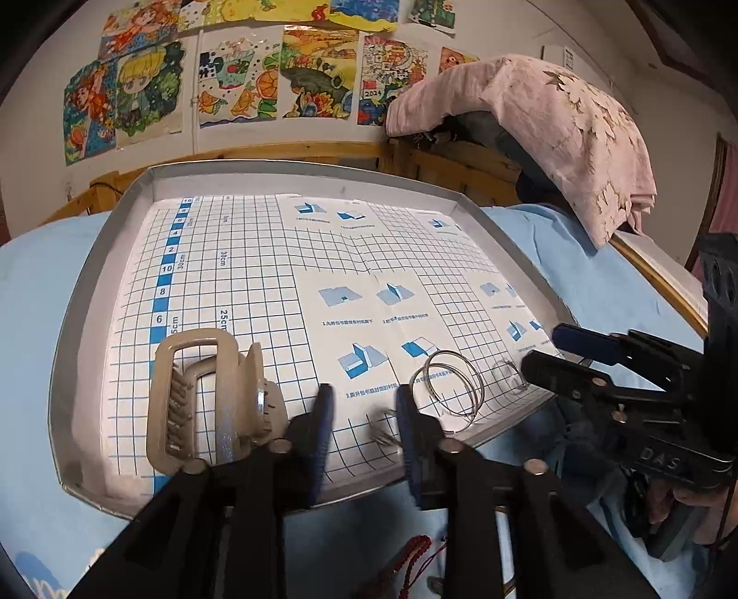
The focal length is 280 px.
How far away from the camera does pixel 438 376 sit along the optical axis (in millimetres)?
163

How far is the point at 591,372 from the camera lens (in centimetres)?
10.8

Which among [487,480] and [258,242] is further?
[258,242]

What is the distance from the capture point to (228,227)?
0.187 m

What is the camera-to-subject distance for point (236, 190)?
0.217 metres

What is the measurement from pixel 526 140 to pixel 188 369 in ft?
1.910

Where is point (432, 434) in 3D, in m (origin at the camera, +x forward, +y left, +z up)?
(0.087, -0.022, -0.037)

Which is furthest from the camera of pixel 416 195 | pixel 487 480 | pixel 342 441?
pixel 416 195

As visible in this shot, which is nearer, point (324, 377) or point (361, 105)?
point (324, 377)

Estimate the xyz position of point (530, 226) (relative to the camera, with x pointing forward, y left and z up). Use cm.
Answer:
(34.5, -24.0, 13.9)

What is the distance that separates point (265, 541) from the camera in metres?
0.044

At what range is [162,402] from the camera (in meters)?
0.084

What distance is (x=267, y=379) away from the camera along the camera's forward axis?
128 millimetres

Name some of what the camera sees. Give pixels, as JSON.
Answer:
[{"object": "grid-lined tray", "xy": [106, 258]}, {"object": "small blurred ring", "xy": [383, 429]}]

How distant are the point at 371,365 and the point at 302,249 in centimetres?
9.8

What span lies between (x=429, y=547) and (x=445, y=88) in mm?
839

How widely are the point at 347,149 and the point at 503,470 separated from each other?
1.006 metres

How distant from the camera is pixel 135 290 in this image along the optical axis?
13.0cm
